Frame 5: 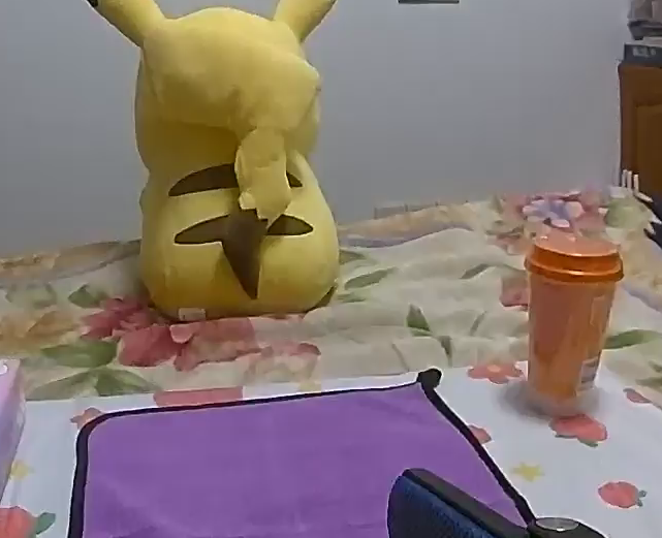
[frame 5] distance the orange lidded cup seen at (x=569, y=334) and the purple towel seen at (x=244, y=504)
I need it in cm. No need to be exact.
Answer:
28
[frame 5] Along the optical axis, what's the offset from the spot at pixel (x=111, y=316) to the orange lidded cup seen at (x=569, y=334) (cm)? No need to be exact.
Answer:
-29
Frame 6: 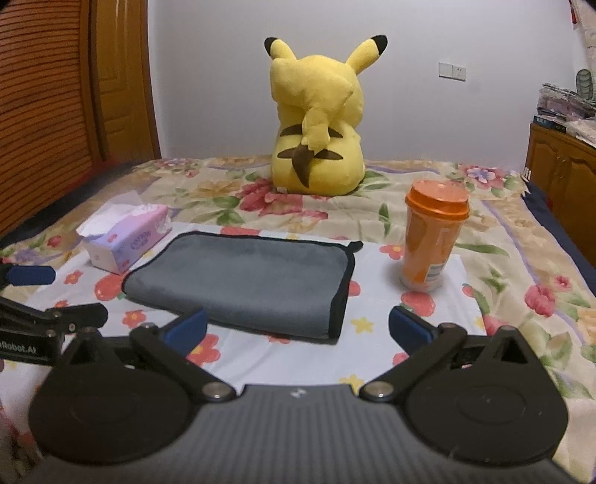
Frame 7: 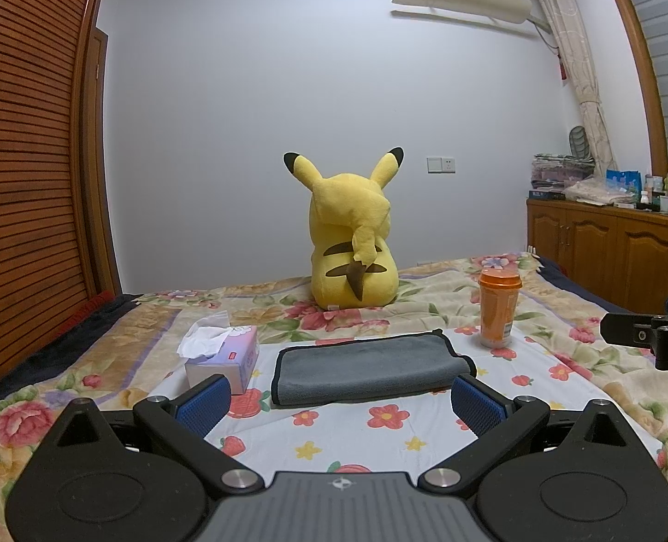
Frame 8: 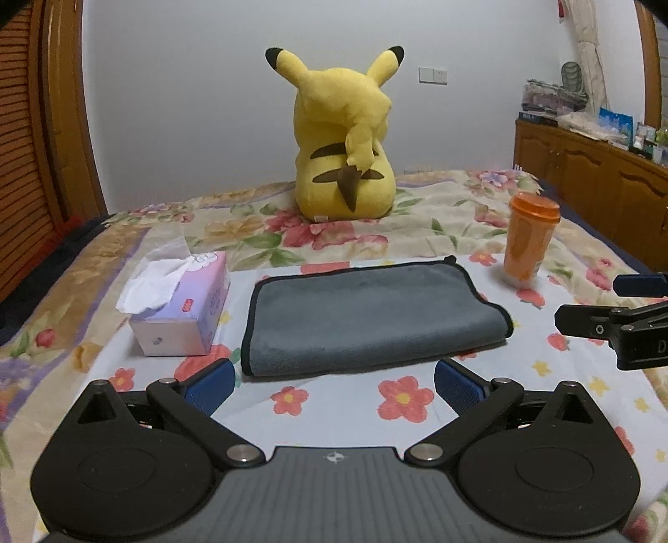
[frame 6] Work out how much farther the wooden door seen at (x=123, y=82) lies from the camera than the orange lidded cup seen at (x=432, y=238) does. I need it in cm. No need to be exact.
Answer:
96
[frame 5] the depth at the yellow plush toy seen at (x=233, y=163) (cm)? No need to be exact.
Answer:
81
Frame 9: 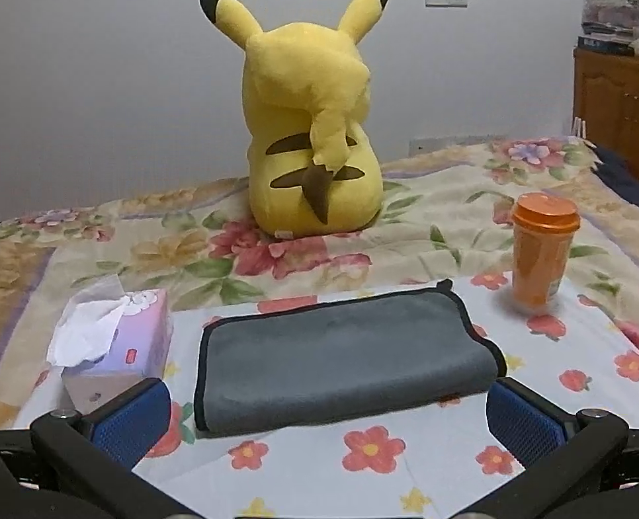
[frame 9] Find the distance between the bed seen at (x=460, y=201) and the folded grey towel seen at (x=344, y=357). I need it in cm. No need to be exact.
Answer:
52
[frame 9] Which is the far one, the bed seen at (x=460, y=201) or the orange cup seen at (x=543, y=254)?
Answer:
bed
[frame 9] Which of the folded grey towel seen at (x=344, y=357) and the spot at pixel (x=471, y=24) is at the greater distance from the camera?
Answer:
spot at pixel (x=471, y=24)
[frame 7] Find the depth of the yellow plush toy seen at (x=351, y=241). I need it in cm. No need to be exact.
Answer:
86
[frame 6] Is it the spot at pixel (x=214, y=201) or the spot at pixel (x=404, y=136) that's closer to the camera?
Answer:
spot at pixel (x=214, y=201)
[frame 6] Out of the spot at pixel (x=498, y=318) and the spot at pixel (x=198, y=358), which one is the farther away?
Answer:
spot at pixel (x=498, y=318)
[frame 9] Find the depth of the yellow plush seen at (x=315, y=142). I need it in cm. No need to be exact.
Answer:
74
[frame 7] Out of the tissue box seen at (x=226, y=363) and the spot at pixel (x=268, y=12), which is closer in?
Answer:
tissue box seen at (x=226, y=363)
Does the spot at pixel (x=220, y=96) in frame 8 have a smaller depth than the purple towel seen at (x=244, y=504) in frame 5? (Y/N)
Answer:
N.
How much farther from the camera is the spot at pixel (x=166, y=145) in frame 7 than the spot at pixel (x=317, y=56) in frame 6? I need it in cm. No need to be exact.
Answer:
111
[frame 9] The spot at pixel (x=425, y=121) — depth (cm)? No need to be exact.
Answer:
180
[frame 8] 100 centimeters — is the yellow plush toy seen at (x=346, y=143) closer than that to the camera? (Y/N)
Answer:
Y.
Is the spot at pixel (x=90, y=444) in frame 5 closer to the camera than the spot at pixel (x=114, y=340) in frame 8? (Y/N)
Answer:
N.
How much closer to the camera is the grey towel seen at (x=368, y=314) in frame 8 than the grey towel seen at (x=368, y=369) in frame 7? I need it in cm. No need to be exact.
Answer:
15
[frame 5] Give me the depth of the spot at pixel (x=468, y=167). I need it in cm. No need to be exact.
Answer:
199
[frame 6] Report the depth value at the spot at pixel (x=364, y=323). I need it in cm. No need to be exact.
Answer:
30
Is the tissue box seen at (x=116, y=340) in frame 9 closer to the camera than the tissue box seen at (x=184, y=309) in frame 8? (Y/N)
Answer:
N.
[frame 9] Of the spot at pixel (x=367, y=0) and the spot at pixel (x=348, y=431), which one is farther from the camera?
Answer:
spot at pixel (x=367, y=0)
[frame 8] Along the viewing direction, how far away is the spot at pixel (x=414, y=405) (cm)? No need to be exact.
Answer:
26
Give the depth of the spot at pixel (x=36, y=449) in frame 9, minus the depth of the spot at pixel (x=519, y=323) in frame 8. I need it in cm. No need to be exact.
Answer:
-26
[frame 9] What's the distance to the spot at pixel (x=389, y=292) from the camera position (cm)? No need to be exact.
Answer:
60
